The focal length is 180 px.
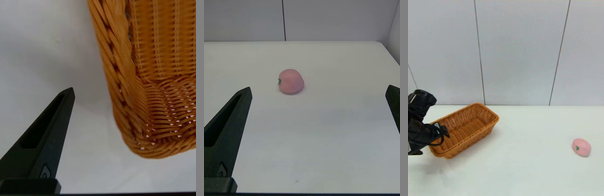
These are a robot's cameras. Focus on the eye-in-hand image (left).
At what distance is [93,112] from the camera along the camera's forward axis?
21.8cm

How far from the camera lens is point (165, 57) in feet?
0.63

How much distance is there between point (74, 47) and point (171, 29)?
10.6 centimetres

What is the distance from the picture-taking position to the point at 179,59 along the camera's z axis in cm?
19.4

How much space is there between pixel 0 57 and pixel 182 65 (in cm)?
19.5

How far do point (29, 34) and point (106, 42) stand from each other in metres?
0.10

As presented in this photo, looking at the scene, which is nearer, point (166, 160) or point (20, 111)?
point (20, 111)

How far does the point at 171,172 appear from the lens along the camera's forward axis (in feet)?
0.86

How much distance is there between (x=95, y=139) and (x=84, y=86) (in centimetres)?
7.0

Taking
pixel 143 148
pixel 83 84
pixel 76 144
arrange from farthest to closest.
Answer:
pixel 76 144, pixel 83 84, pixel 143 148

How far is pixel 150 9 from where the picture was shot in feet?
0.58

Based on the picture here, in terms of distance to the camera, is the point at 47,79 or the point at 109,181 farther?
the point at 109,181

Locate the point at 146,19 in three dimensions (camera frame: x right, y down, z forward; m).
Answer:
(0.051, -0.083, 0.179)

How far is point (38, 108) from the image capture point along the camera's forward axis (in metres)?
0.21

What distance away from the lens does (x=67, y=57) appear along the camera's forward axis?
0.20m

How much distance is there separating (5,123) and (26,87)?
49 mm

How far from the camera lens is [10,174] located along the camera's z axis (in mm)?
68

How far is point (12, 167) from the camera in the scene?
71 millimetres

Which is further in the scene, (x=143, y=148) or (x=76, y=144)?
(x=76, y=144)

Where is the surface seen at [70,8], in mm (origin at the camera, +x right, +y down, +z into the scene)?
(-26, -88, 181)

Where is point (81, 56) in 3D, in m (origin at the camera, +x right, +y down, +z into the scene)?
(-0.016, -0.045, 0.196)

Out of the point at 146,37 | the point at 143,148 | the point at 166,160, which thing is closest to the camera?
the point at 143,148

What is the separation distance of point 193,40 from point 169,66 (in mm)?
40
